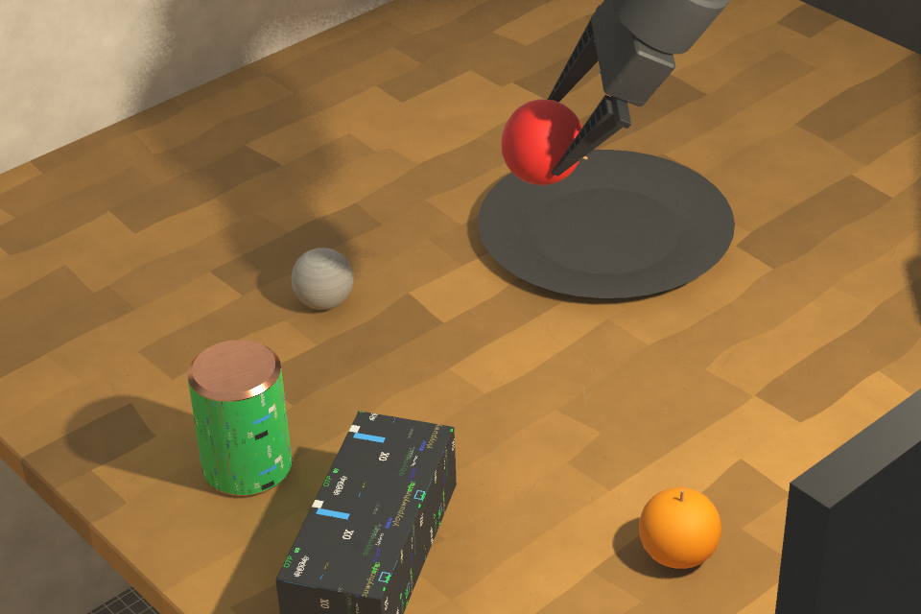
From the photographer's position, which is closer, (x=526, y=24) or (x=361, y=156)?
(x=361, y=156)

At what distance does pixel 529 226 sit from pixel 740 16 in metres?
0.480

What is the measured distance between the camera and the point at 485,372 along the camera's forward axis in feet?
5.248

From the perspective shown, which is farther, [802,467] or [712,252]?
[712,252]

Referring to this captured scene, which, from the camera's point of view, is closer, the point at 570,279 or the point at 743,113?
the point at 570,279

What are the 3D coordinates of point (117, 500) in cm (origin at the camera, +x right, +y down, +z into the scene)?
(-27.9, 15.7, 148.6)

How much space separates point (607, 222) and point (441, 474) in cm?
42.5

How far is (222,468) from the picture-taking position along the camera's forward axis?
4.809 feet

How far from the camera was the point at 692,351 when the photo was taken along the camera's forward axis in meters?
1.614

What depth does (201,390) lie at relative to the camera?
1.425m

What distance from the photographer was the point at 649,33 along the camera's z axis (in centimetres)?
130.1

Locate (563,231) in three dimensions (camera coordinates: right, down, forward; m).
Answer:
(0.099, -0.072, 1.755)

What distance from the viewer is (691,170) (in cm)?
181.1

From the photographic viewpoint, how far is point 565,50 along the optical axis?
203.3 centimetres

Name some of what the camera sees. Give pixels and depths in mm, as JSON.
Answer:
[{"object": "can", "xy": [240, 417], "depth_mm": 1429}, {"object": "box", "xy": [371, 519], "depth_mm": 1370}]

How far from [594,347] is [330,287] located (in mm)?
242

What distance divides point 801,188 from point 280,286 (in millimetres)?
525

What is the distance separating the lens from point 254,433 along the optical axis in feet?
4.733
